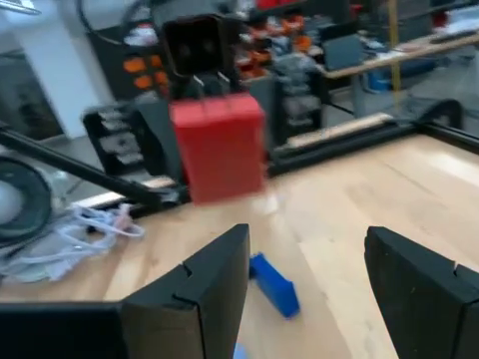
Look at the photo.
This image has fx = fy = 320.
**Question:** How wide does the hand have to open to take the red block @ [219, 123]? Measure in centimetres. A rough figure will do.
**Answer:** Roughly 4 centimetres.

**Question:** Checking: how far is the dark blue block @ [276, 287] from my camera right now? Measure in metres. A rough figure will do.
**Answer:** Roughly 0.28 metres.

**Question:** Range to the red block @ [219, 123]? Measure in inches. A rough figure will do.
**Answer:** Roughly 6 inches.

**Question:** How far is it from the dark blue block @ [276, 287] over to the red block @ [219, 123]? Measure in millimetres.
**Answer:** Roughly 173 millimetres.

